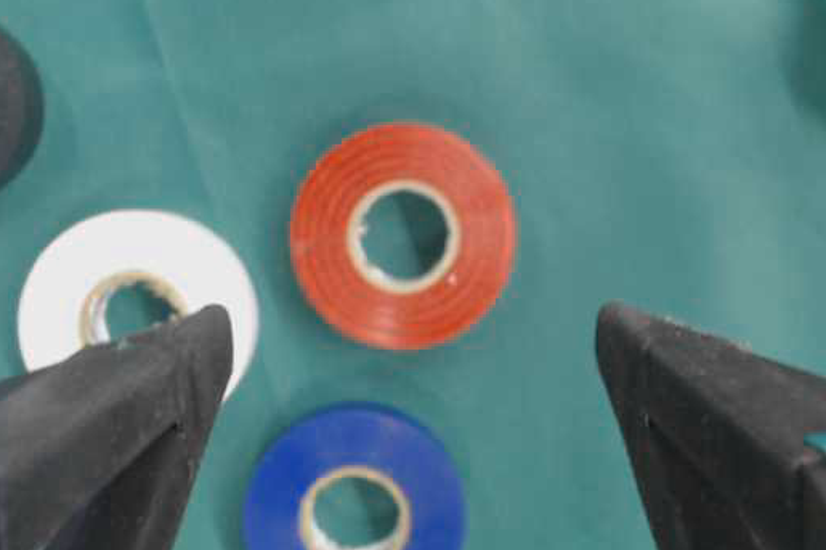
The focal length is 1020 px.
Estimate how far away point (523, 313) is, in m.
0.360
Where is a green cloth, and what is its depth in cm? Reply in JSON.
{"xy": [659, 74], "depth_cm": 35.4}
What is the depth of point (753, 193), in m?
0.357
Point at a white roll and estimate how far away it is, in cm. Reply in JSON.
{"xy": [159, 250], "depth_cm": 33.9}
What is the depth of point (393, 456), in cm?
34.8
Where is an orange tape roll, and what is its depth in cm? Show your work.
Location: (380, 310)
Endpoints: (403, 124), (403, 348)
Span in the image = 348 - 124 = 224 px
Real span: about 7.5 cm
Distance = focal length * real span / span in the image = 1020 * 7.5 / 224 = 34.2 cm
